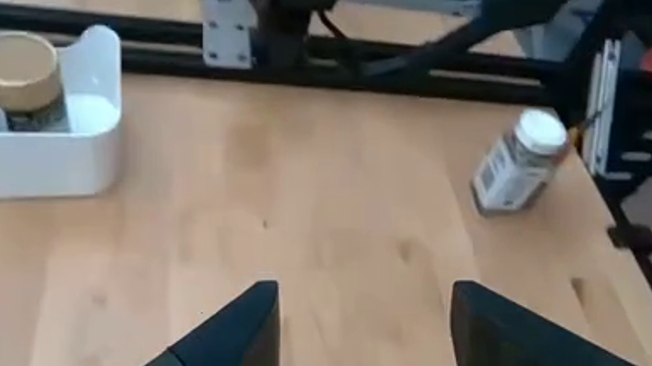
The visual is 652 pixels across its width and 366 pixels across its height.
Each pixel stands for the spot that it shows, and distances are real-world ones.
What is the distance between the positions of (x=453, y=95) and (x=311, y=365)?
0.392 meters

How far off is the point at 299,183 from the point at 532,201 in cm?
24.2

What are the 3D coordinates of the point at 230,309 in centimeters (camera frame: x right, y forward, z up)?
(-1.6, 9.0, -2.1)

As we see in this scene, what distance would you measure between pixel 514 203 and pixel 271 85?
0.288m

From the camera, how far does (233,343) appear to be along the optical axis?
7.6cm

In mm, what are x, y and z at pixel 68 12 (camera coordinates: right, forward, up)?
(-278, 594, 183)

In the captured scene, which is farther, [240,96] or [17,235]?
[240,96]

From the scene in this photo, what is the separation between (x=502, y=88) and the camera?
0.689 m

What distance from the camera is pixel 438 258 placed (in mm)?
511

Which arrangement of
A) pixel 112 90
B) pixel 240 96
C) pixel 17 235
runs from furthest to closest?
pixel 240 96 > pixel 112 90 > pixel 17 235

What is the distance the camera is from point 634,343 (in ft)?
1.636

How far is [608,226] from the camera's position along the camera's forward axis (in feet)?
1.942

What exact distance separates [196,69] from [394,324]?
13.31 inches

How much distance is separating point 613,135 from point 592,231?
0.228 m

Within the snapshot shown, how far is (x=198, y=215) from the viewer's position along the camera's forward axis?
0.482 meters

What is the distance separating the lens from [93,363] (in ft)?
1.241

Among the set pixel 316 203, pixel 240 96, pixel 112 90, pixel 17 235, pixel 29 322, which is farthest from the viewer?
pixel 240 96

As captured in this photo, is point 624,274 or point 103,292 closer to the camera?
point 103,292

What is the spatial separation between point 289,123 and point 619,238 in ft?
1.208

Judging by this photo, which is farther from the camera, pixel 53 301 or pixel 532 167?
pixel 532 167

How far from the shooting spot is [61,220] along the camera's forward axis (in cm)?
44.8

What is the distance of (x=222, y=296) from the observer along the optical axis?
1.432 feet

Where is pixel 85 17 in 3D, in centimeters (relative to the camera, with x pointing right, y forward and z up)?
(-26.0, 59.4, 17.8)
